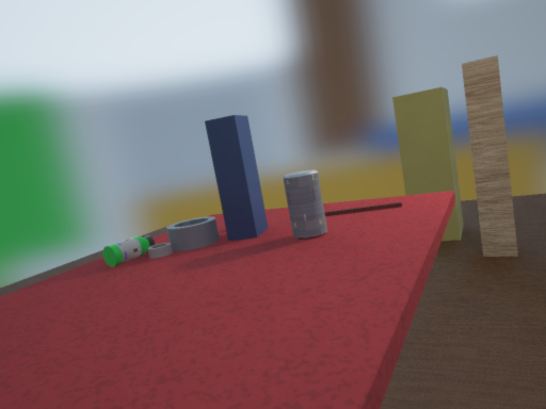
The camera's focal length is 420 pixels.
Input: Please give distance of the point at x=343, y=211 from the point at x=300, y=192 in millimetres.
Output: 226
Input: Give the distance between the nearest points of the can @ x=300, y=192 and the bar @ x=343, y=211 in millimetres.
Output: 139
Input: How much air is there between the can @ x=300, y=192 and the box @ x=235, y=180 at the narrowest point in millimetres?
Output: 90
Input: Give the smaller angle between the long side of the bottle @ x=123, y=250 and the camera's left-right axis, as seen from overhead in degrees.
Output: 56
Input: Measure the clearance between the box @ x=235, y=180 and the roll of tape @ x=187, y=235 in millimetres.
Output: 30
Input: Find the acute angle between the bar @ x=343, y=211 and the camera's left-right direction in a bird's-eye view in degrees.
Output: 15
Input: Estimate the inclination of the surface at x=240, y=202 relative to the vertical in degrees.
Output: 0
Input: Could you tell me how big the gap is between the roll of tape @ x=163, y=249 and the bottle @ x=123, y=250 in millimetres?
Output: 11
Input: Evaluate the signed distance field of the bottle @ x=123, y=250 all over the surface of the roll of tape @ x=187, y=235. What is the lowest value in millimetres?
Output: 31
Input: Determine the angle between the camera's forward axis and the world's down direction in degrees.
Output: 82
